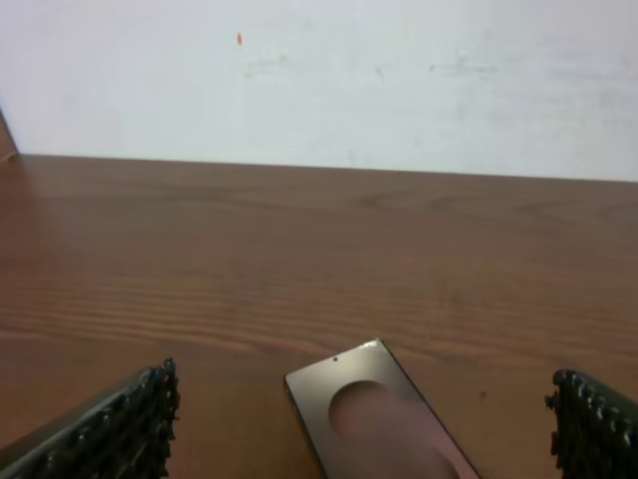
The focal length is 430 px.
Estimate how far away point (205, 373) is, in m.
0.300
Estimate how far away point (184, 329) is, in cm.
33.5
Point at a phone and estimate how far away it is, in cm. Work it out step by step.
Pixel: (376, 433)
Edge pixels: (316, 454), (428, 406)
Span in the image = sqrt((428 - 316)^2 + (454 - 406)^2) = 122 px
Real span ≈ 7.4 cm
Depth = focal length * real span / span in the image = 430 * 7.4 / 122 = 26.1 cm
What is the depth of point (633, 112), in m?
0.564
